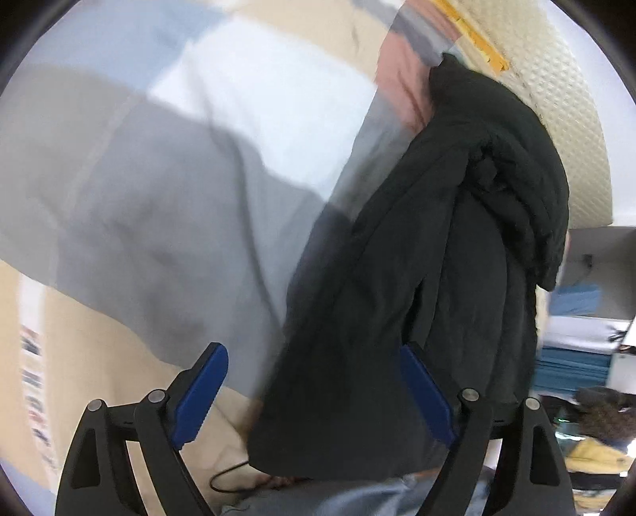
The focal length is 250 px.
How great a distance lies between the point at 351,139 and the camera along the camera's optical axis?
20.2 centimetres

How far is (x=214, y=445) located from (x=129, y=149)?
226 mm

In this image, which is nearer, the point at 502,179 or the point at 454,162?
the point at 454,162

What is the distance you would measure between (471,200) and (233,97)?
276 millimetres

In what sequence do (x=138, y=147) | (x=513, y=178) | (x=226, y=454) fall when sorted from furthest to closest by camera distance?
(x=513, y=178) → (x=226, y=454) → (x=138, y=147)

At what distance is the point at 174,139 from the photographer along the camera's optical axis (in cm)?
13.4

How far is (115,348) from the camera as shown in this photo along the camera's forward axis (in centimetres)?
12.3

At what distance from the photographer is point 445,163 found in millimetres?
156

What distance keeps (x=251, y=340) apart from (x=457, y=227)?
0.223 meters

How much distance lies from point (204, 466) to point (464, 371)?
0.269m

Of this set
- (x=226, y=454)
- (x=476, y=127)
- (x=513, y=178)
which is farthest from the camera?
(x=513, y=178)

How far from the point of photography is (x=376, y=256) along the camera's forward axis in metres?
0.158

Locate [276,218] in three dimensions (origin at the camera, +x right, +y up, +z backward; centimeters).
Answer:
(-2.8, 4.2, -17.2)

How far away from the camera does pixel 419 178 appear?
15.1cm

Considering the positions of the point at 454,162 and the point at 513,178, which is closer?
the point at 454,162

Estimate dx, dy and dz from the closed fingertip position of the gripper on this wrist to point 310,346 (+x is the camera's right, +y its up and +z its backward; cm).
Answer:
(-0.3, -1.2, -3.1)

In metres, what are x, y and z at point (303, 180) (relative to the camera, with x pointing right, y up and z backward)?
(-0.008, 0.075, -0.181)

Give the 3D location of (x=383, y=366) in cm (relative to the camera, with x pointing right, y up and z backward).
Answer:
(4.6, -6.0, -15.3)

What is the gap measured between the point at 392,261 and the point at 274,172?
107 mm

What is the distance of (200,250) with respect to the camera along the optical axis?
15.1 cm

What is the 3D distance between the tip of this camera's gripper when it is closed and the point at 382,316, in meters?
0.051

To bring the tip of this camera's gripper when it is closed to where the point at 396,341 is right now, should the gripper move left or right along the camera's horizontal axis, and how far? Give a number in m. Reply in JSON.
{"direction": "right", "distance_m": 0.055}

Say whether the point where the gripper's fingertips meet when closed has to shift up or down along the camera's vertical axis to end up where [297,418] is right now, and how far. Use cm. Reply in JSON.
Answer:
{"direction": "down", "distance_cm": 6.4}

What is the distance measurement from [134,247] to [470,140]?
0.301 meters

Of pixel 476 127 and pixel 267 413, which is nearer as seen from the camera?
pixel 267 413

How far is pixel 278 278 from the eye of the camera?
0.175 metres

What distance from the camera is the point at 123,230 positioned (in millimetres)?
124
